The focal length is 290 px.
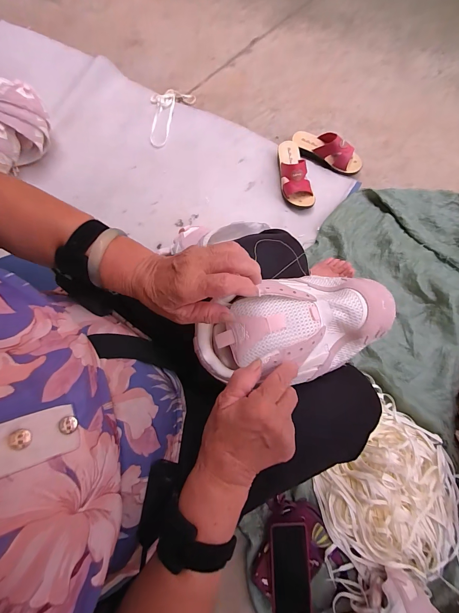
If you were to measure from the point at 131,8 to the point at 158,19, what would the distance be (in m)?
0.121

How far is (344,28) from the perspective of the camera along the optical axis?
1.078m

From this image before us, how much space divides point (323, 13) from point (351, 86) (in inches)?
14.73

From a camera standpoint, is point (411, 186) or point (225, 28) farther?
point (225, 28)

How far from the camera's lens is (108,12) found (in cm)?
113.6

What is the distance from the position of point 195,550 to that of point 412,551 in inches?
24.98

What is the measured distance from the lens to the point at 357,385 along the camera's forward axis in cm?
38.2

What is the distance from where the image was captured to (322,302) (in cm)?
33.1

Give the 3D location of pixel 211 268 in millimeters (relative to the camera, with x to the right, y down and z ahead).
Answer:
(-16, -35, 269)

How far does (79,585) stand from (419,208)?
3.452 ft

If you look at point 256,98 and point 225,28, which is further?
point 225,28

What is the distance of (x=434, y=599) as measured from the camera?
0.603 m

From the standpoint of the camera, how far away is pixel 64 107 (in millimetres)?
1041

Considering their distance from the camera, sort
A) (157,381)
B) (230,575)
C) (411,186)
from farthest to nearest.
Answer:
(411,186) → (230,575) → (157,381)

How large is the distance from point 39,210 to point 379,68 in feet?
4.224

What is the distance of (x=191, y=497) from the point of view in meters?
0.253

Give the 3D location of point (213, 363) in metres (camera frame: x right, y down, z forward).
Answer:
(-0.017, 0.063, 0.322)

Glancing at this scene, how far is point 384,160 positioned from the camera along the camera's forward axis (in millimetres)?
944

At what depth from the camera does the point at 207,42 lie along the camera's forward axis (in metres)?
1.105

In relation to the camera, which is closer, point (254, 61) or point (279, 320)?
point (279, 320)

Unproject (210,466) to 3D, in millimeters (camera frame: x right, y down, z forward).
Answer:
(-17, 141, 258)

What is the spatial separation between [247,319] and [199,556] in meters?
0.214

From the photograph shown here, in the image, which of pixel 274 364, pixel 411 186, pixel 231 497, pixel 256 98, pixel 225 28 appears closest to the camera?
pixel 231 497
